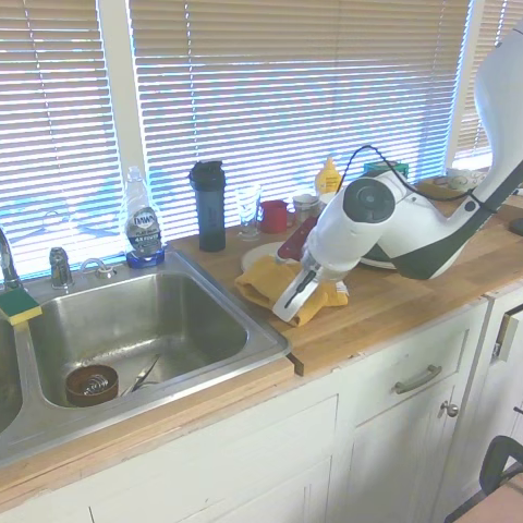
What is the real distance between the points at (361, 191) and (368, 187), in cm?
1.2
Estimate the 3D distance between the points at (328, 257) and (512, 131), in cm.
27.7
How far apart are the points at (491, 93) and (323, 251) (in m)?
0.29
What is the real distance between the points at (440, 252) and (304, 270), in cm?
20.5
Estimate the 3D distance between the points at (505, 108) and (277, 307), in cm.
41.7
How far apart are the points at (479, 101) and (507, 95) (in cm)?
3.3
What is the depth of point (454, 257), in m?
0.61
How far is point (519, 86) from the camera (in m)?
0.51
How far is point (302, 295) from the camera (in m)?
0.69
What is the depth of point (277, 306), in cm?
71.9
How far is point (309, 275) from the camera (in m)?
0.69
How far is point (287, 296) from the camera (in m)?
0.69
